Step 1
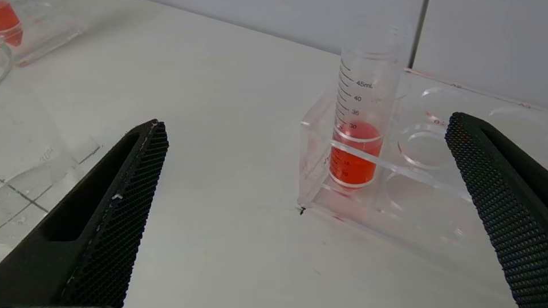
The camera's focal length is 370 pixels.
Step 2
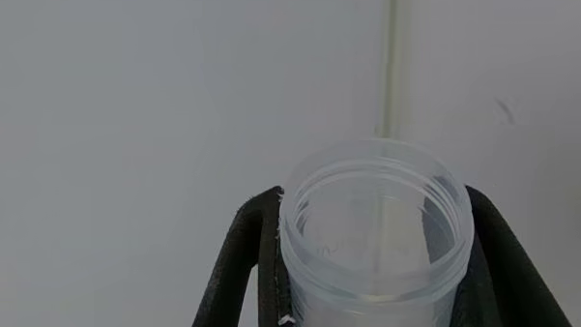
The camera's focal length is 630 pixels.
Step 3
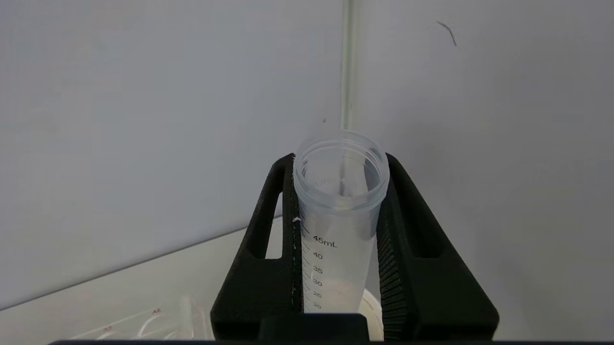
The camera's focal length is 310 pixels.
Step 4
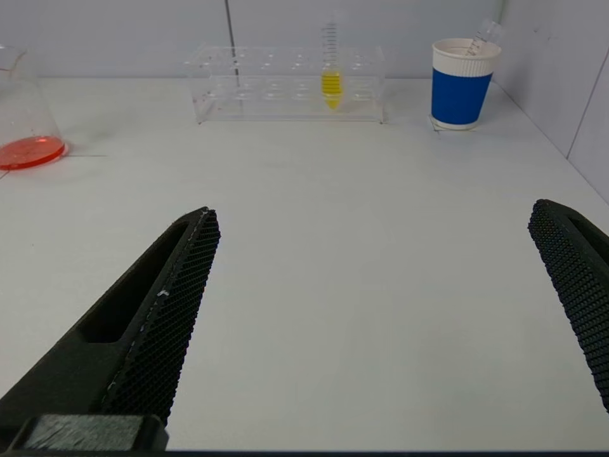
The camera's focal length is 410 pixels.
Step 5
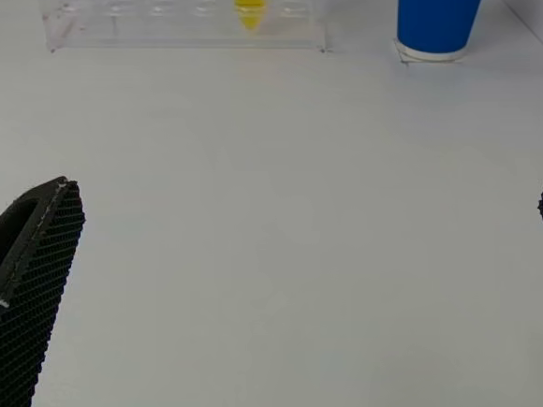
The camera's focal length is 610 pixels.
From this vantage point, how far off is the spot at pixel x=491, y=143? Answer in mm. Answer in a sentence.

The distance between the lens and the spot at pixel x=491, y=143 is 408 mm.

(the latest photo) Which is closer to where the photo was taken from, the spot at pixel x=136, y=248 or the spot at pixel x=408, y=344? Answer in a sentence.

Of the spot at pixel x=136, y=248 and the spot at pixel x=408, y=344, the shallower in depth is the spot at pixel x=408, y=344.

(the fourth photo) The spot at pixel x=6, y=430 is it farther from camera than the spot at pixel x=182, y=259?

No

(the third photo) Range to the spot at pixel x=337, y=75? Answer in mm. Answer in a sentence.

The distance from the camera to the spot at pixel x=337, y=75 is 283 mm.

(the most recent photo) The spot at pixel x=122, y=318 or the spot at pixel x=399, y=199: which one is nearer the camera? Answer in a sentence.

Between the spot at pixel x=122, y=318 and the spot at pixel x=399, y=199, the lens is nearest to the spot at pixel x=122, y=318.

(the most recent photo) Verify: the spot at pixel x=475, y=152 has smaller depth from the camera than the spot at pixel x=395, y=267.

No

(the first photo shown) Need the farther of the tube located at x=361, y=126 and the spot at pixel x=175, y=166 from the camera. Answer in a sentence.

Of the tube located at x=361, y=126 and the spot at pixel x=175, y=166, the camera is farther from the spot at pixel x=175, y=166.

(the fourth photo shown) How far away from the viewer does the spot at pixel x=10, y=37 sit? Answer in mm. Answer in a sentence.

In camera coordinates, the spot at pixel x=10, y=37 has a depth of 667 mm.

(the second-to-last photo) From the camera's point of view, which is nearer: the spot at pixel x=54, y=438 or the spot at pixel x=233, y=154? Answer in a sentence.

For the spot at pixel x=54, y=438 versus the spot at pixel x=233, y=154, closer to the camera is the spot at pixel x=54, y=438.

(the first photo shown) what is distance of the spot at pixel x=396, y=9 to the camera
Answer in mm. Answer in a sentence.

The camera is separated from the spot at pixel x=396, y=9 by 308 mm.

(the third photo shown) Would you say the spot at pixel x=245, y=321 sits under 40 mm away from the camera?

No

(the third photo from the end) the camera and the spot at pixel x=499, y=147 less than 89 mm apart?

No

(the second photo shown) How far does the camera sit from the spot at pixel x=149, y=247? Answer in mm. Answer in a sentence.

Looking through the camera, the spot at pixel x=149, y=247 is about 388 mm away.

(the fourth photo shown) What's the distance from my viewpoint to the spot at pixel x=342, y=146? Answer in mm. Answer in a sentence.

The spot at pixel x=342, y=146 has a depth from the camera of 471 mm.

